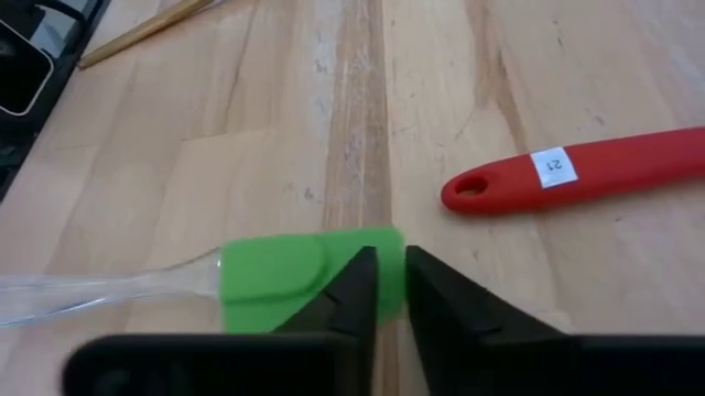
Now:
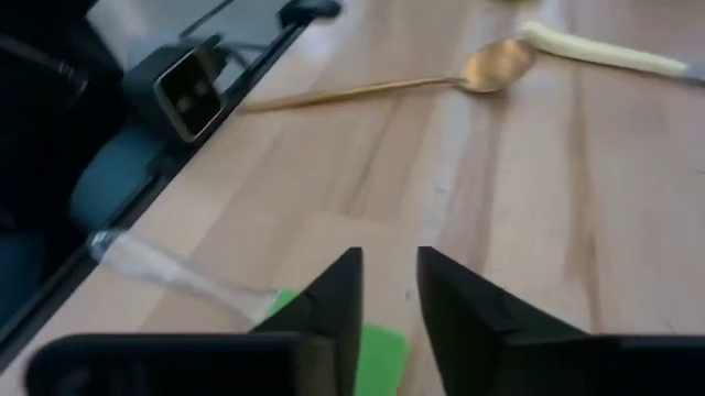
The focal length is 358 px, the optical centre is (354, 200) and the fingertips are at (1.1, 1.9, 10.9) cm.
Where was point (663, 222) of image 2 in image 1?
out of view
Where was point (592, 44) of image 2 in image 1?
out of view
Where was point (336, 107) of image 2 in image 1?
[189, 23]
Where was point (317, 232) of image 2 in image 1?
[195, 162]
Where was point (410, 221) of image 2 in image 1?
[295, 114]
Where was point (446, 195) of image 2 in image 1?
[330, 71]
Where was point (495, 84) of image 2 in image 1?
out of view
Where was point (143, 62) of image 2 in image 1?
out of view
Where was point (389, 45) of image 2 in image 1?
out of view
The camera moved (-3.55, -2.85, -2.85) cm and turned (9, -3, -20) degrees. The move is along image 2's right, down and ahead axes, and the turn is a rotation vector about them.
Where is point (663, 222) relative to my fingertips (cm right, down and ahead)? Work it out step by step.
In image 1: out of view, so can't triangulate
Depth by eye ≈ 17.1 cm
Right of the camera ≈ 15.0 cm
Down from the camera ≈ 1.1 cm
From the fingertips = (right, down, depth) − fingertips = (15.0, 1.1, 17.1) − (1.1, 1.9, 10.9) = (13.9, -0.8, 6.2) cm
Would closing now pinch that exact spot? no
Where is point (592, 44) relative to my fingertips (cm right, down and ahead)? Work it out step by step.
In image 1: out of view, so can't triangulate
Depth by eye ≈ 26.0 cm
Right of the camera ≈ 17.5 cm
Down from the camera ≈ -11.5 cm
From the fingertips = (right, down, depth) − fingertips = (17.5, -11.5, 26.0) − (1.1, 1.9, 10.9) = (16.4, -13.4, 15.1) cm
Would closing now pinch that exact spot? no
